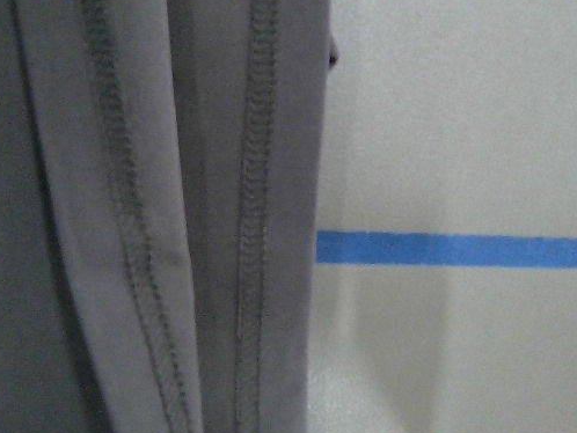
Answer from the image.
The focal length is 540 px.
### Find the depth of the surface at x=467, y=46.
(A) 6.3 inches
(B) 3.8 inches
(A) 6.3 inches

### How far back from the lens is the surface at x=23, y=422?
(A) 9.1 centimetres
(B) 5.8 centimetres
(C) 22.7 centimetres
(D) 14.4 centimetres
(D) 14.4 centimetres

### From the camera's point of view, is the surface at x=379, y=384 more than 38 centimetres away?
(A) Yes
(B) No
(B) No

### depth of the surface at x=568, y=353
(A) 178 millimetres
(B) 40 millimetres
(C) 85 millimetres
(A) 178 millimetres

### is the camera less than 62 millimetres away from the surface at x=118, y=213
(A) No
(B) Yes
(A) No

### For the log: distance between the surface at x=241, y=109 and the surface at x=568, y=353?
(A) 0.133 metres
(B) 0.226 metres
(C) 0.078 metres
(A) 0.133 metres

